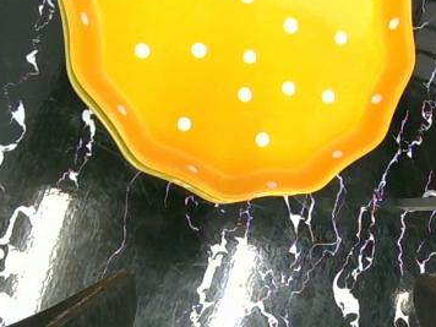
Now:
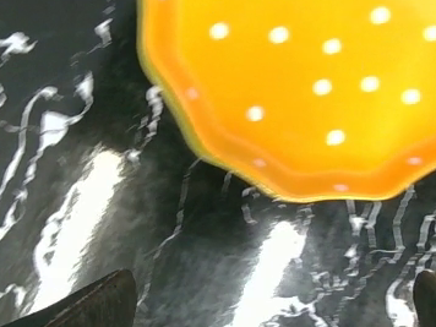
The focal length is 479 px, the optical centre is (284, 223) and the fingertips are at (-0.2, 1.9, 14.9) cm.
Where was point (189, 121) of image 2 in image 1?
[121, 136]
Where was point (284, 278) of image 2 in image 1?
[232, 280]
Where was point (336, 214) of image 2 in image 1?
[275, 214]
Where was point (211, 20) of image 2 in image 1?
[133, 41]
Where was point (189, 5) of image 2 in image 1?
[110, 29]
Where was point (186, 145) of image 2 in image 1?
[123, 160]
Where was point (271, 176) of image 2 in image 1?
[206, 180]
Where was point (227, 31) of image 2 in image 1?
[149, 50]
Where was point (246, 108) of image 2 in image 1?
[175, 119]
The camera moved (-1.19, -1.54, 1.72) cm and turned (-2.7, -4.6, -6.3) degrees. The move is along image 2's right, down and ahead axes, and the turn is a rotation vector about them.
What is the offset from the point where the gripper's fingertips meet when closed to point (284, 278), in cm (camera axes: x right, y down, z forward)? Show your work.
Same point in image 1: (232, 280)
Lens distortion: small
Corrected for the turn = (232, 280) rotated by (2.7, 4.6, 6.3) degrees = (266, 253)
Disparity in y = 253 - 278 = -25 px
Pixels from centre = 253 - 223 = 30 px
Depth = (focal length * move down - pixels from centre * move ahead) / disparity = (479 * (-1.54) - 30 * 1.72) / (-25) = (-737.66 - 51.6) / (-25) = -789.26 / (-25) = 31.6 cm
Right of the camera = (x - centre x) * depth / focal length = (284 - 284) * 31.6 / 479 = 0.0 cm
Down from the camera = (y - centre y) * depth / focal length = (278 - 223) * 31.6 / 479 = 3.6 cm
From the fingertips = (right, down, depth) - fingertips = (0.0, 3.6, 31.6) - (-0.2, 1.9, 14.9) = (0.2, 1.7, 16.7) cm
Is that point where the fingertips would close? no
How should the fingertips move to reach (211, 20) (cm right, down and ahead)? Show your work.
Same point in image 1: (133, 41)
Lens distortion: small
Corrected for the turn = (133, 41) rotated by (2.7, 4.6, 6.3) degrees = (194, 5)
Disparity in x = 194 - 211 = -17 px
Pixels from centre = 194 - 284 = -90 px
Depth = (focal length * move right - pixels from centre * move ahead) / disparity = (479 * (-1.19) - (-90) * 1.72) / (-17) = (-570.01 - (-154.8)) / (-17) = -415.21 / (-17) = 24.4 cm
Right of the camera = (x - centre x) * depth / focal length = (211 - 284) * 24.4 / 479 = -3.7 cm
Down from the camera = (y - centre y) * depth / focal length = (20 - 223) * 24.4 / 479 = -10.3 cm
From the fingertips = (right, down, depth) - fingertips = (-3.7, -10.3, 24.4) - (-0.2, 1.9, 14.9) = (-3.5, -12.2, 9.5) cm
Is that point where the fingertips would close? no
